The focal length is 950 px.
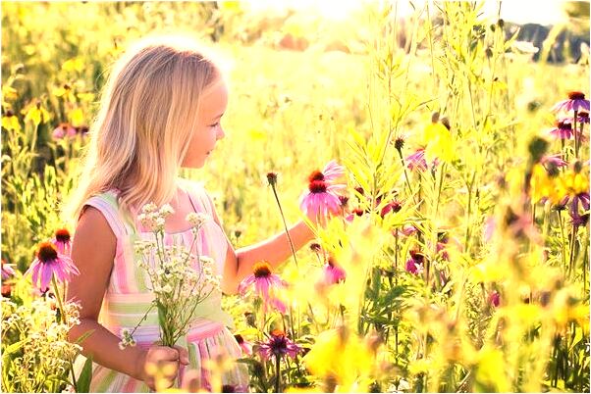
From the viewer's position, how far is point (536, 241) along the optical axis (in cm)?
120

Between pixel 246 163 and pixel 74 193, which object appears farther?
pixel 246 163

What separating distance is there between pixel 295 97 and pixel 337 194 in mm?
1258

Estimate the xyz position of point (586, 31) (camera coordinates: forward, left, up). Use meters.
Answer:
(2.88, -0.88, 0.50)

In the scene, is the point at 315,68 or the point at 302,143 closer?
the point at 302,143

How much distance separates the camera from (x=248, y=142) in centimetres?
329

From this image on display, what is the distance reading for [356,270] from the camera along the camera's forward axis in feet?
3.25

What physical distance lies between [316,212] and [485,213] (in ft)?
0.90

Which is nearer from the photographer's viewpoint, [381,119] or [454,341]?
[454,341]

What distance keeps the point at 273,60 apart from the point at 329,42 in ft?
0.93

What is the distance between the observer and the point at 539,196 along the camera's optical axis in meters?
1.13

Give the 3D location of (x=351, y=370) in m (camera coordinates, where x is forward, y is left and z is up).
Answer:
(0.95, -0.06, -0.17)

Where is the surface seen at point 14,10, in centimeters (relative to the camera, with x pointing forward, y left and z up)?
(403, 120, 79)

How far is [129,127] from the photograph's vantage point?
170cm

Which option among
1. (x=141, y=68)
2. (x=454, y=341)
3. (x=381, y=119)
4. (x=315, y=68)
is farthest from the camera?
(x=315, y=68)

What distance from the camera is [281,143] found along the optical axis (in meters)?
3.28

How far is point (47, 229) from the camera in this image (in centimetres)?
222

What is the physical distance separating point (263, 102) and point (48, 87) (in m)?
0.81

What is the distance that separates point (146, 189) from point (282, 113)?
1823 mm

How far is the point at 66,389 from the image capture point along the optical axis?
5.46 feet

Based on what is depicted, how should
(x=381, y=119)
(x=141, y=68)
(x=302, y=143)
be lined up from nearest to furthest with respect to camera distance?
(x=381, y=119)
(x=141, y=68)
(x=302, y=143)

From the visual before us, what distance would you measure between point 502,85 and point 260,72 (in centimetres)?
239

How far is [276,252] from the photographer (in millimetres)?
1852
